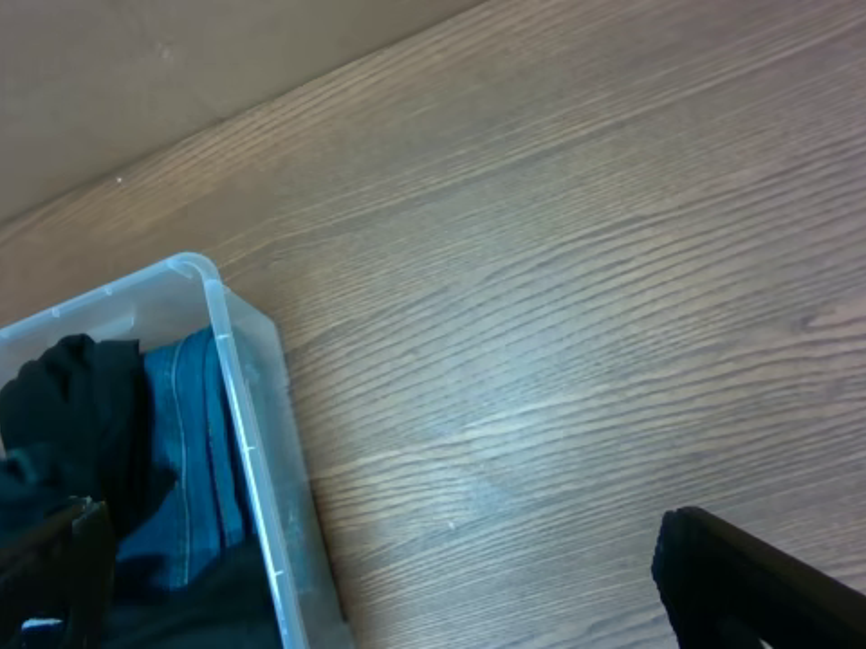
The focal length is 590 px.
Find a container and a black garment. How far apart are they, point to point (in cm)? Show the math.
Container: at (166, 300), depth ≈ 46.4 cm
Black garment: at (74, 406), depth ≈ 45.1 cm
Offset across the image ≈ 10.7 cm
Depth offset = 46.4 − 45.1 = 1.3 cm
Distance = √(offset across the image² + depth offset²) = √(10.7² + 1.3²) = 10.8 cm
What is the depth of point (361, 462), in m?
0.50
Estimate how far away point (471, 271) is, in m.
0.51
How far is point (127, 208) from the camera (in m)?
0.63
